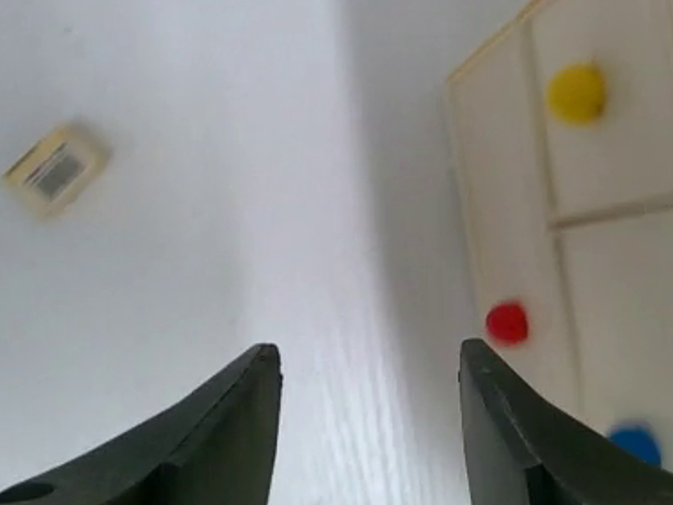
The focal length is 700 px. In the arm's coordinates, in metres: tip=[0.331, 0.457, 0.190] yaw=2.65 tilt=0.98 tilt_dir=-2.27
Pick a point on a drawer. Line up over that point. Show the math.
Drawer: at (606, 20)
Going straight down, the gripper lands at: (275, 337)
Error right in the picture ~ 0.076 m
Error up in the picture ~ 0.092 m
Picture right, in the arm's axes = (cos(yaw), sin(yaw)) = (cos(2.65), sin(2.65)) = (-0.882, 0.472)
Picture up, in the arm's axes = (-sin(yaw), cos(yaw)) = (-0.472, -0.882)
Move = error right * picture right + error up * picture up = 0.076 * (-0.882, 0.472) + 0.092 * (-0.472, -0.882) = (-0.110, -0.045) m
Goal = tip + move = (0.331, 0.457) + (-0.110, -0.045) = (0.221, 0.412) m
Length of the move = sqrt((-0.110)**2 + (-0.045)**2) = 0.119 m
Lined up before the move (within 0.02 m)? 0.119 >= 0.02, so no
